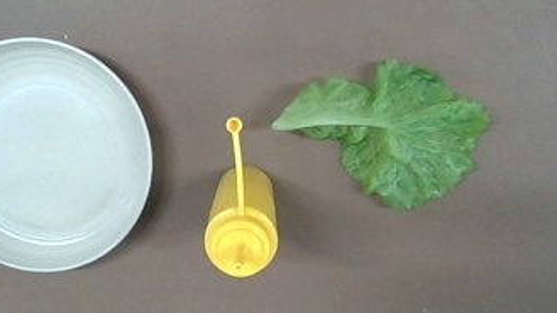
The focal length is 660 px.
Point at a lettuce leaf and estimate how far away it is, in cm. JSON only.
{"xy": [405, 131], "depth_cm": 53.1}
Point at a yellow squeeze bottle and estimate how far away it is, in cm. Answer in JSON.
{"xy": [242, 229], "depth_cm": 41.6}
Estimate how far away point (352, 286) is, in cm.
57.6
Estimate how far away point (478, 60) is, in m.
0.537
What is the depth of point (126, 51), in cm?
55.0
